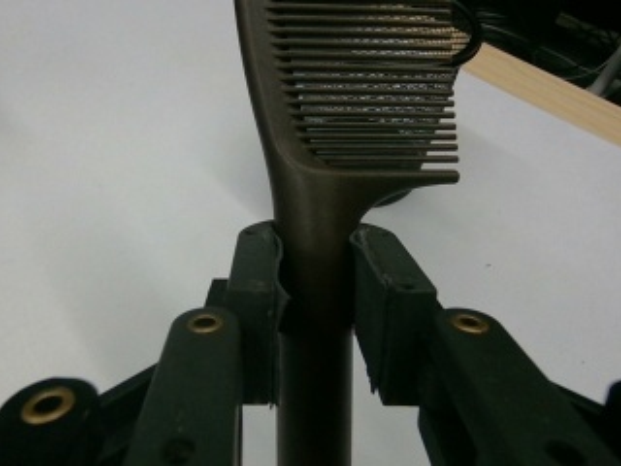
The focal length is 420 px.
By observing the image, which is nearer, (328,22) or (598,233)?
(328,22)

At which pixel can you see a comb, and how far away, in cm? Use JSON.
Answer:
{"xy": [354, 117], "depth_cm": 9.9}

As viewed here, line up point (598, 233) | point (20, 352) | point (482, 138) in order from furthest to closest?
point (482, 138), point (598, 233), point (20, 352)

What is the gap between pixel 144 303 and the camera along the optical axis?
0.708ft

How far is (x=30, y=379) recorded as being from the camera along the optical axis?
7.37 inches

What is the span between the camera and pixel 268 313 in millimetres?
74

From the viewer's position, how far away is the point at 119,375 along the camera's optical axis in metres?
0.192

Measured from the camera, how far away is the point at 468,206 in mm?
276

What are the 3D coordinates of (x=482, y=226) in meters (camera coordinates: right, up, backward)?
(0.105, 0.004, -0.267)

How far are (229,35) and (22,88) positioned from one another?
18.0cm

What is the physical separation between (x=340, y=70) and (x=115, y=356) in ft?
0.566

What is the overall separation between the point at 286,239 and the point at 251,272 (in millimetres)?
18

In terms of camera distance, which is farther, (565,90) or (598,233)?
(565,90)

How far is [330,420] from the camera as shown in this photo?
0.097 metres

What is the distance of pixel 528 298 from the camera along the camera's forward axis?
23.9 cm

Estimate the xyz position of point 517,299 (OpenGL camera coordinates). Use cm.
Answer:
(11.2, -3.6, -23.7)

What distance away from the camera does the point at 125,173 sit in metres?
0.269

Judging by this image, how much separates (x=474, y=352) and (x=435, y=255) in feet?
0.633
